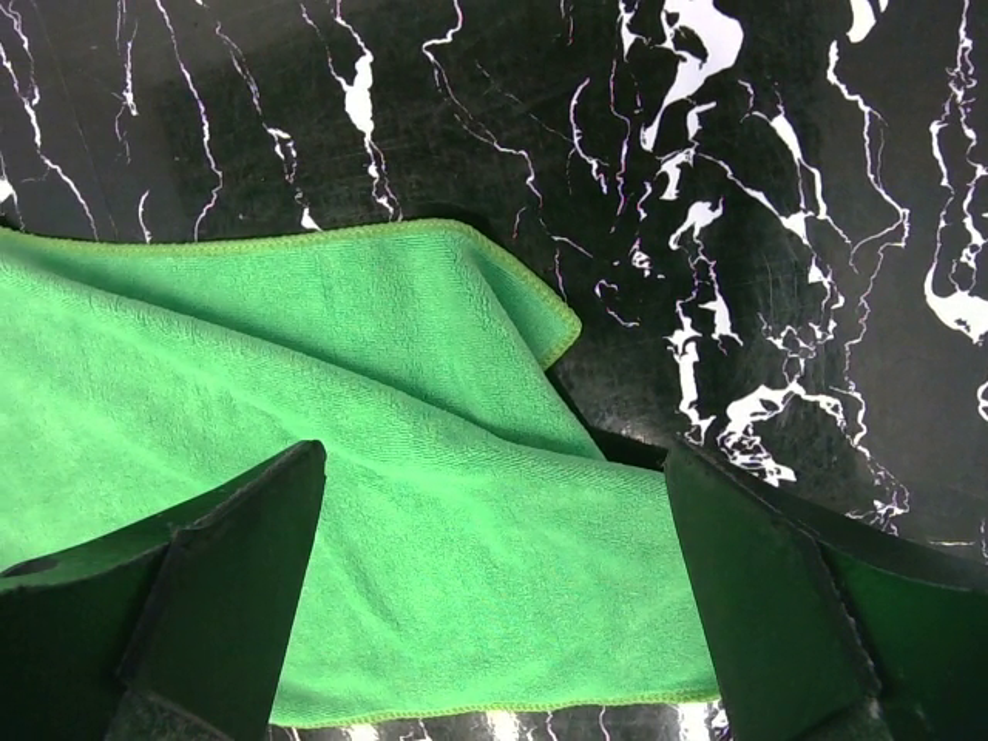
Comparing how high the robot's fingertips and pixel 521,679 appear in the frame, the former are higher.
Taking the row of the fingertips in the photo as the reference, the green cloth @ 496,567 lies below it.
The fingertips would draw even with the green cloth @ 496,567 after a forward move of 3 centimetres.
